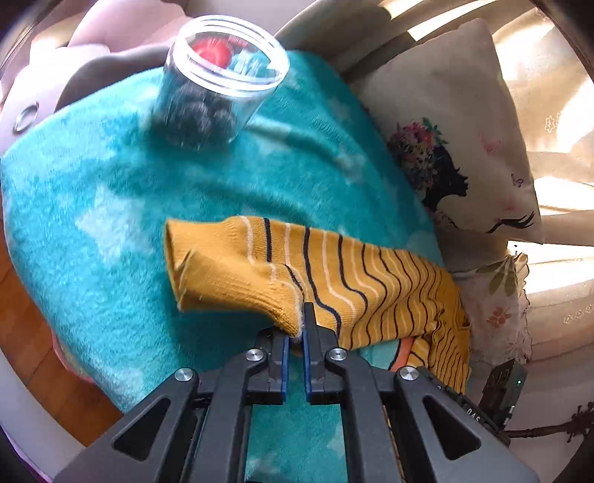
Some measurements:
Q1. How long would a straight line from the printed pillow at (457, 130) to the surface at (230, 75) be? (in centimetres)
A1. 30.3 cm

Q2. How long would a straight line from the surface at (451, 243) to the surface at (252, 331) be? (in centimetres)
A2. 52.5 cm

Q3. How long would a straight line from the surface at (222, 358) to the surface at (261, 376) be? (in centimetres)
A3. 9.1 cm

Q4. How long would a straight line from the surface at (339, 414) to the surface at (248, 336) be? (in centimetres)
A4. 14.8 cm

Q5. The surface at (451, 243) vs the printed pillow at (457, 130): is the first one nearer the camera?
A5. nope

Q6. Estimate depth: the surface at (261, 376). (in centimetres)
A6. 7.0 cm

